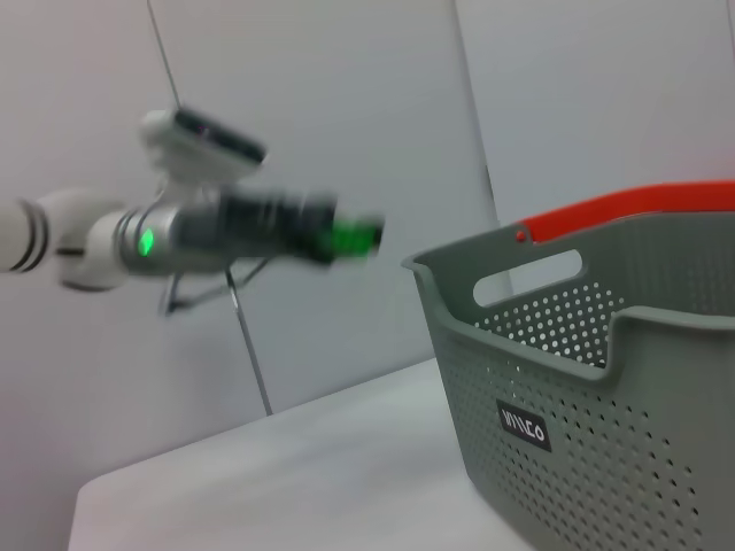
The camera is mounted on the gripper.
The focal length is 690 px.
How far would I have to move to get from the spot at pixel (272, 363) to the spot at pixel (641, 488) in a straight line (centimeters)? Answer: 60.3
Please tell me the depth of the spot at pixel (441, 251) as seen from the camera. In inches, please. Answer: 23.4
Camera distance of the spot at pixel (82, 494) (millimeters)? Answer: 801
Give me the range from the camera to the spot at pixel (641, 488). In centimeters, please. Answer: 34.8
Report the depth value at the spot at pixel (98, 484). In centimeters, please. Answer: 81.6
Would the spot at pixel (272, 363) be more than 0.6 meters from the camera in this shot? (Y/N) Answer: Y
